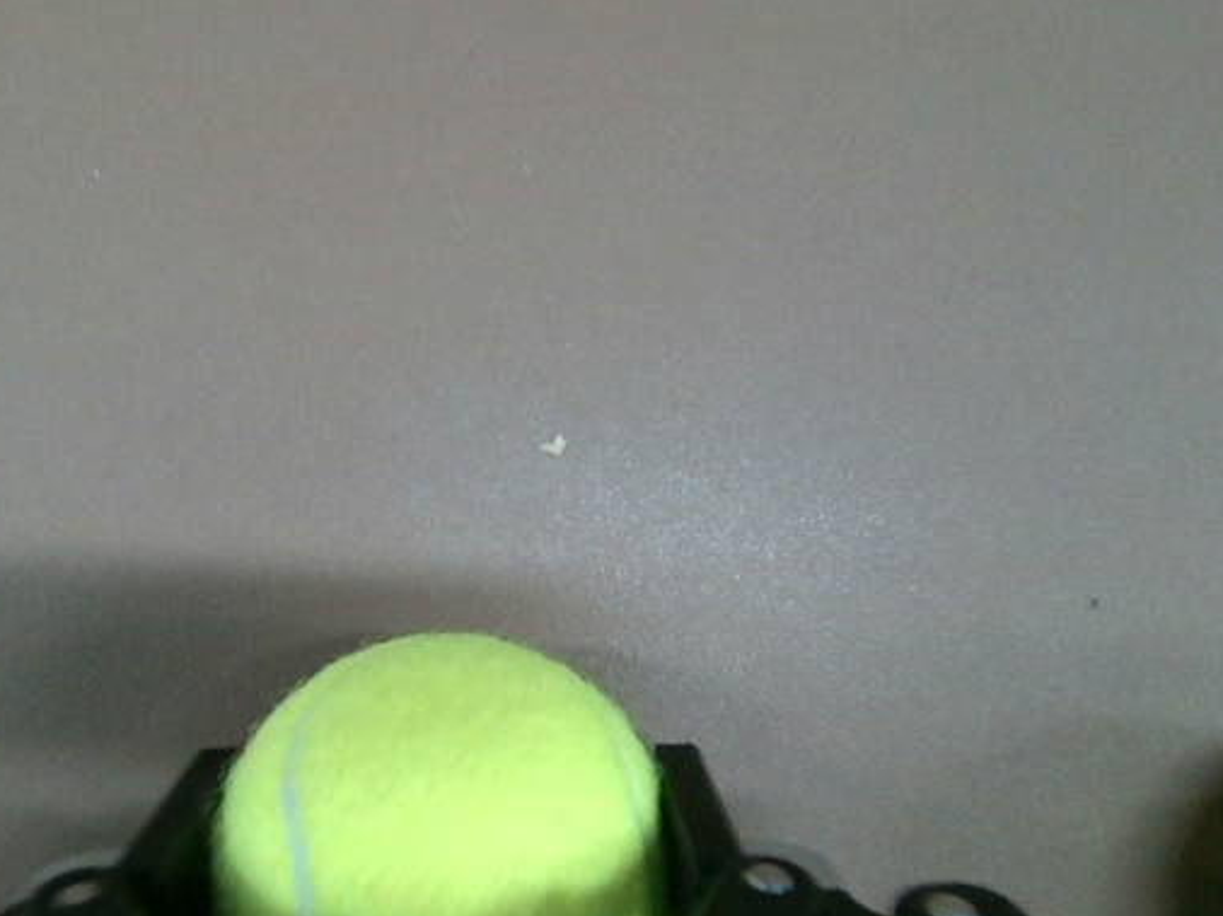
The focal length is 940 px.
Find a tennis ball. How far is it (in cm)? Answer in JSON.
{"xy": [436, 859], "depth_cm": 11.4}
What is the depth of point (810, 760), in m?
0.17
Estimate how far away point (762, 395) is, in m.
0.18
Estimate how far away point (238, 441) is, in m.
0.18
